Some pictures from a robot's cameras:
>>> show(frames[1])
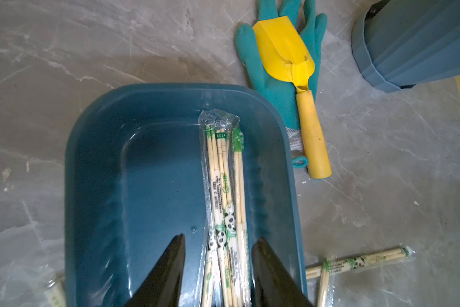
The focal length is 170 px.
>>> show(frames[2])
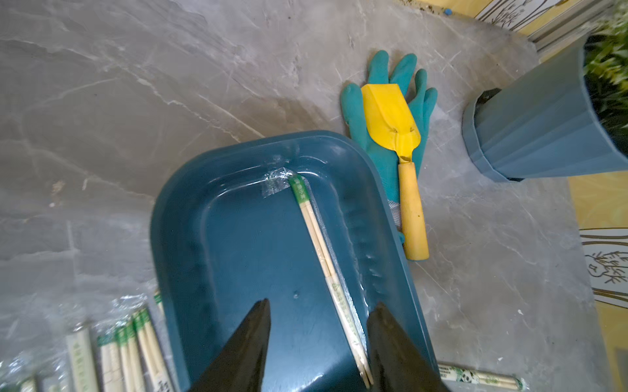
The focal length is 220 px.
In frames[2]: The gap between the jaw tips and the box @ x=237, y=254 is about 123 mm.
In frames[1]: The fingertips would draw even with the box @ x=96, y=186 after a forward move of 46 mm.
